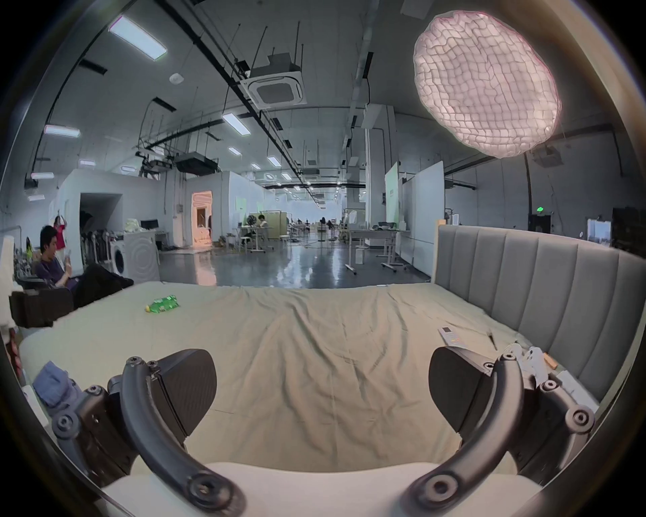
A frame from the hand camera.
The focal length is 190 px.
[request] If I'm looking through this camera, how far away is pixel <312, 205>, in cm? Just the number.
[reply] 711.1
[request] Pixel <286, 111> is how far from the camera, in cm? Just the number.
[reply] 518.1
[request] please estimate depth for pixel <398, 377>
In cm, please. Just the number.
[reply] 37.5
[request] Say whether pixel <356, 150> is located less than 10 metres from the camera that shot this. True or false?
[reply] True
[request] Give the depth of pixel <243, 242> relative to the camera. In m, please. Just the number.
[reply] 6.033
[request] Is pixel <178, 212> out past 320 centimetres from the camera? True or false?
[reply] True
